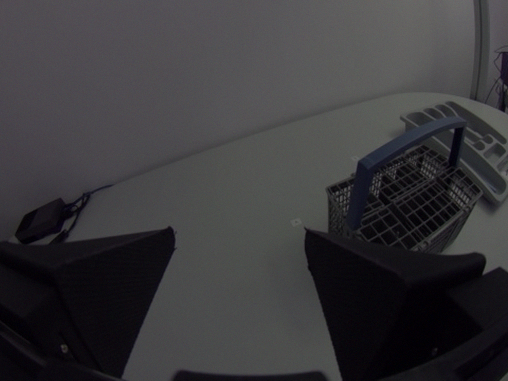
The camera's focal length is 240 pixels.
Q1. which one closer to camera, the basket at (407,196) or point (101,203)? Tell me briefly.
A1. It looks like the basket at (407,196) is nearer.

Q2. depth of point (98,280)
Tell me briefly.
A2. About 5.3 cm.

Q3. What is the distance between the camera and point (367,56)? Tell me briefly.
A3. Around 67.1 cm.

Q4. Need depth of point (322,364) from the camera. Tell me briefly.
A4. Looks like 25.1 cm.

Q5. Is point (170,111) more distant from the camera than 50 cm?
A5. Yes.

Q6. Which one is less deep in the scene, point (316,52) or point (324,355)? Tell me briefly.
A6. Closer: point (324,355)

